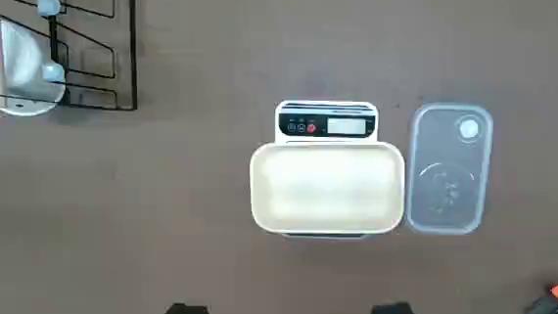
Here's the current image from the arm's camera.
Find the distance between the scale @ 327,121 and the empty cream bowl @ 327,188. The 3D distance between the scale @ 327,121 and the empty cream bowl @ 327,188 comes to 9.7 cm.
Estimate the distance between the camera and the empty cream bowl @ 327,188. The picture puts the empty cream bowl @ 327,188 at a depth of 54.3 cm.
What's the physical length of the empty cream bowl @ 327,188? Judging from the image, the empty cream bowl @ 327,188 is about 19.9 cm long.
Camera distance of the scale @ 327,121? The camera sees the scale @ 327,121 at a depth of 54.9 cm.
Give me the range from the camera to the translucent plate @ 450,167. From the lens, the translucent plate @ 450,167 is about 56.1 cm away.
